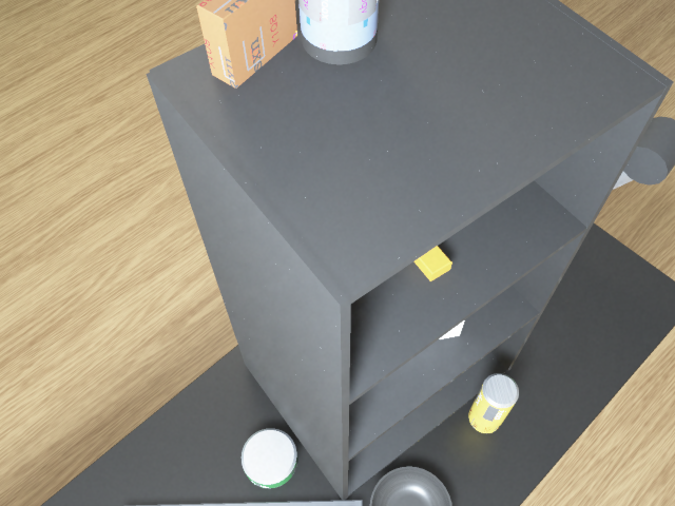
Please give distance of the box near <245, 35> from the can near <269, 458>. I need it in centimeters. -> 68.2 cm
what is distance of the spot at <296, 12> to the camera
I need it in centimeters. -> 60.9 cm
Depth of the box near <245, 35> from the viewer (centimeters)? -> 52.9 cm
What's the camera depth reading for the spot at <269, 218> (centimeters)? -> 48.8 cm
Distance between the spot at <499, 375> and the spot at <269, 218> please
I need it in centimeters. -> 59.7 cm
Tell me the distance between the spot at <368, 17> and the spot at <120, 112>. I need it in centimeters. -> 224.8 cm
I wonder if the spot at <368, 17> is further away from the camera than the can near <269, 458>. Yes or no? -> no
